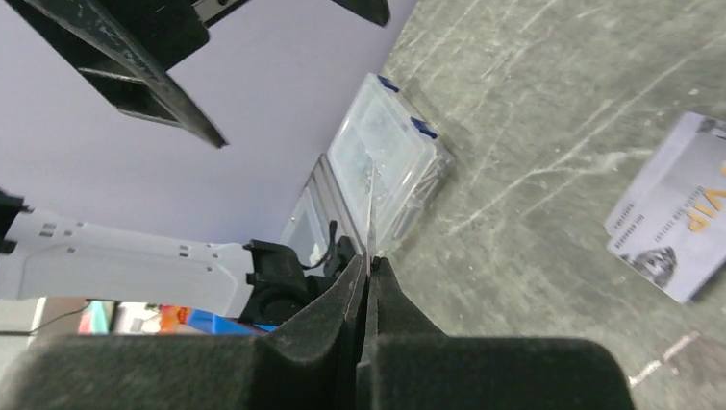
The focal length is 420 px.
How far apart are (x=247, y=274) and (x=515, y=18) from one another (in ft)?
1.19

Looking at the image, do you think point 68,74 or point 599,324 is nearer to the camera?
point 599,324

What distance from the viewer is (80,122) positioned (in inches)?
22.95

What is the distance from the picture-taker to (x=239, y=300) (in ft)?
1.38

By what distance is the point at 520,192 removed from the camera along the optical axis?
0.34m

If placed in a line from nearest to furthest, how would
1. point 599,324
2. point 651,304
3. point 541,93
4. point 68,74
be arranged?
point 651,304 → point 599,324 → point 541,93 → point 68,74

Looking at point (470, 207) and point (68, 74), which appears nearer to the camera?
point (470, 207)

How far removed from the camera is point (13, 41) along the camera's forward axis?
0.51m

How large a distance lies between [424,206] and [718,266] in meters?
0.27

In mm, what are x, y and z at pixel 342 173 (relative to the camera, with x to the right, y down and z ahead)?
(-25, -41, 544)

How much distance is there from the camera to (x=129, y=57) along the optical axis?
15.9 centimetres

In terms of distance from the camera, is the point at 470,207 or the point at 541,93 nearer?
the point at 541,93

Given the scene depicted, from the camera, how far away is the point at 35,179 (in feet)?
2.00

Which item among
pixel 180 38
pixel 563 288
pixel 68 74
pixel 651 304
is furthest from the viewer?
pixel 68 74

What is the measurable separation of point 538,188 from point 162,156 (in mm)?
549

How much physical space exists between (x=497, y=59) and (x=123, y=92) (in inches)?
13.08

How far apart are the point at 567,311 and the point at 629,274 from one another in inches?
1.98

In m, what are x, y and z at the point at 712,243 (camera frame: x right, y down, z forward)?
(0.188, 0.021, 0.212)

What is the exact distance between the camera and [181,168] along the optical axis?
2.192 ft

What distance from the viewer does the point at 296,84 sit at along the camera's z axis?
0.64 meters

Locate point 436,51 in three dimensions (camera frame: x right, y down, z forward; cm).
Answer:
(8.9, -18.6, 50.2)

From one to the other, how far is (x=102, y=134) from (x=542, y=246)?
59.2 cm

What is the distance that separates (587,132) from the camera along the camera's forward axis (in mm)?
303
